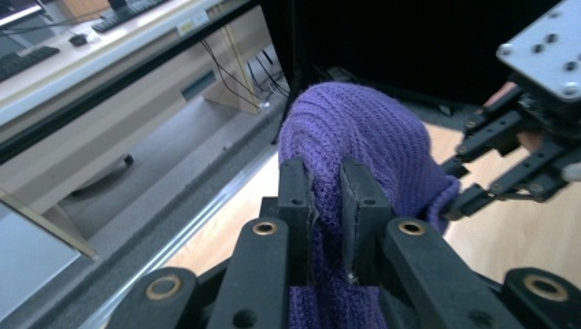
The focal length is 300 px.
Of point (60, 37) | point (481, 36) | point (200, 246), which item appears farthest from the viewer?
point (60, 37)

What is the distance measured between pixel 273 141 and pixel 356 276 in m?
1.512

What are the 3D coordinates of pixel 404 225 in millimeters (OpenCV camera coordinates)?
(27, 15, 71)

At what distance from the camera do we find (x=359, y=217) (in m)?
0.077

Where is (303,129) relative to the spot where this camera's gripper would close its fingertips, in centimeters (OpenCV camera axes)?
(-0.5, -2.1, 0.2)

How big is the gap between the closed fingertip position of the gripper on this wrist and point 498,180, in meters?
0.176

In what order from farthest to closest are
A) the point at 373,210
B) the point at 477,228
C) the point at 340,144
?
1. the point at 477,228
2. the point at 340,144
3. the point at 373,210

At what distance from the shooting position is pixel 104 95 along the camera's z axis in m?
0.902

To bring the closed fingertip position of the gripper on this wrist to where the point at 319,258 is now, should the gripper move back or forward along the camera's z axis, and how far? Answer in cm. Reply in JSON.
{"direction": "back", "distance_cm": 2.1}

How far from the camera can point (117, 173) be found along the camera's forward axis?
1.755 m

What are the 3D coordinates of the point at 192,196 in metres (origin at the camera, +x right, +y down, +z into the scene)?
(-0.489, 0.159, 1.479)

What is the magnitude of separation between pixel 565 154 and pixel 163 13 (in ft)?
4.813

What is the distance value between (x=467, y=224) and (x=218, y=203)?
3.732 ft

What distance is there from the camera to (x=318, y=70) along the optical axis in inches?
60.17

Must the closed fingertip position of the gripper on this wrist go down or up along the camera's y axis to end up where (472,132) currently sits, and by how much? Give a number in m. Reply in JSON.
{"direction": "up", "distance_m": 0.034}

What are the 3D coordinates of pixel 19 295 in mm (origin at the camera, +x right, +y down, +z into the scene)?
(-1094, 528, 1196)

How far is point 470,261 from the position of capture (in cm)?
41.6

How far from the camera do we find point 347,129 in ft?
0.374

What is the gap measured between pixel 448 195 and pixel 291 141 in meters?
0.159

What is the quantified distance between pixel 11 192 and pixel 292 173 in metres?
1.423

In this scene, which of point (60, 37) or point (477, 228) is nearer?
point (477, 228)

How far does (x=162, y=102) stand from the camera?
1.384m

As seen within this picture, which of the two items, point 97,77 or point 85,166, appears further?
point 85,166

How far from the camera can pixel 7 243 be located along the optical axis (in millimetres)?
1097

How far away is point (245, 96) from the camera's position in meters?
1.759

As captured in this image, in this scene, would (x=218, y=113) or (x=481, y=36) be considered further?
(x=218, y=113)

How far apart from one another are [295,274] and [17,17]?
6.041ft
